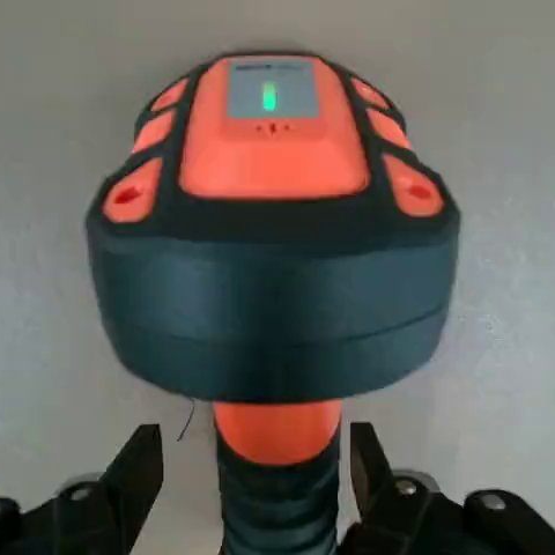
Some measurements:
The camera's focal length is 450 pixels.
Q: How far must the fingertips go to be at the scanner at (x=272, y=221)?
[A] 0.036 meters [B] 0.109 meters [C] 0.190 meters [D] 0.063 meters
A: [B]
